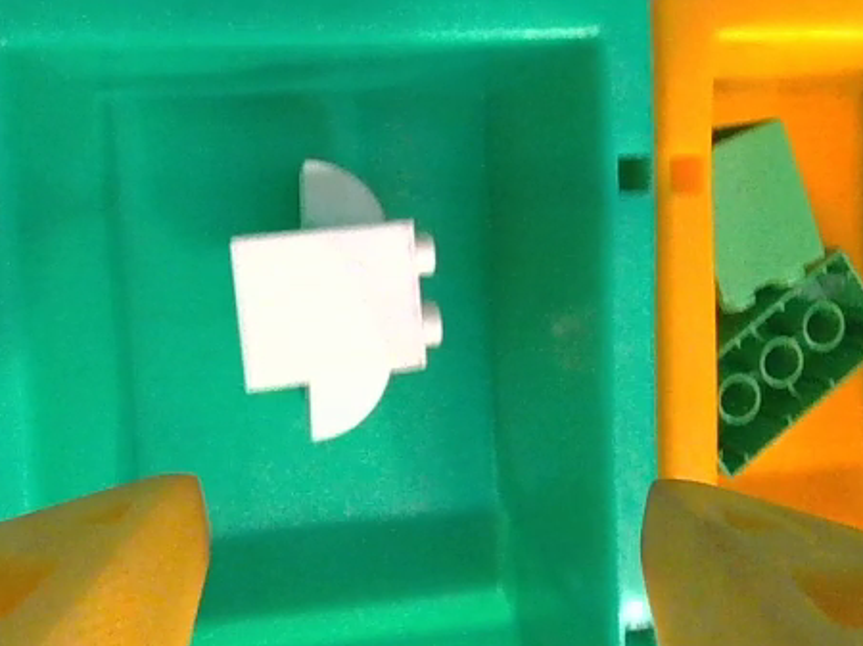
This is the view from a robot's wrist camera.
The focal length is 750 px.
In a selfie-style mirrored version of this photo, is the green brick near <802, 340> on the right side? No
With respect to the green brick near <802, 340>, does a rightward slide of the gripper in the camera image move it toward it or away from it? Toward it
